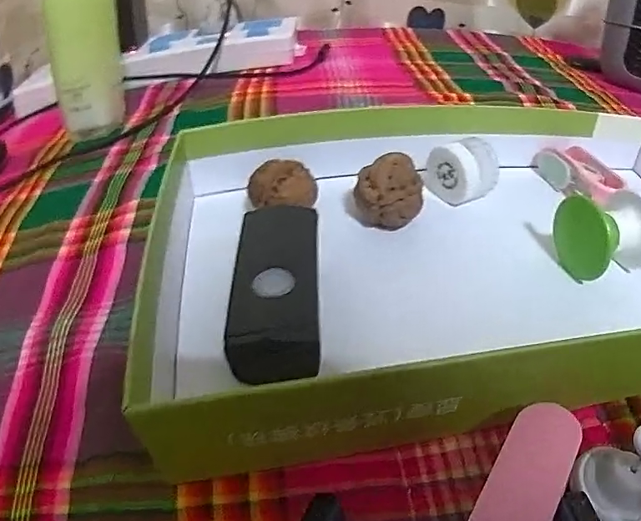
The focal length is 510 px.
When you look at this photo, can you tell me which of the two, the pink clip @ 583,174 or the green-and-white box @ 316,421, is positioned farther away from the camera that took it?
pink clip
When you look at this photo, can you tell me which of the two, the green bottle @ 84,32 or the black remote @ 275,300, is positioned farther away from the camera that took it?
green bottle
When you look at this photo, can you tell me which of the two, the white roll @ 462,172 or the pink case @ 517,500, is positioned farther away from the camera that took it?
white roll
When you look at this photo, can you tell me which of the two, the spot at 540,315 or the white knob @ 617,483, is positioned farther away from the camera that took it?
spot at 540,315
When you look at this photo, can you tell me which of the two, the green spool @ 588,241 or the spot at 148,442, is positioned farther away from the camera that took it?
green spool @ 588,241
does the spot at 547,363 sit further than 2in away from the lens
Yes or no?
yes
